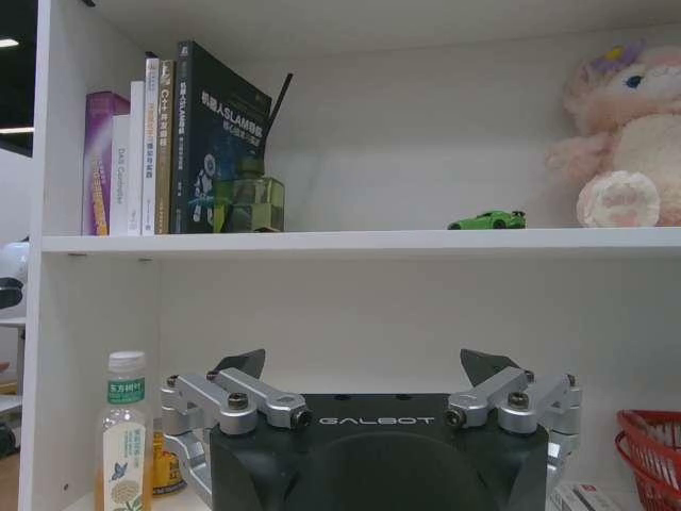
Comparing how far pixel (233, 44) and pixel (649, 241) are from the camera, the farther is pixel (233, 44).
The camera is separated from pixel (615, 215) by 0.419 m.
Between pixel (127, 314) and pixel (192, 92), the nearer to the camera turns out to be pixel (192, 92).
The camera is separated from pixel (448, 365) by 0.636 m.
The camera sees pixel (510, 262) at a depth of 0.624 m.
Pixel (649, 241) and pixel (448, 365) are 0.335 m apart.
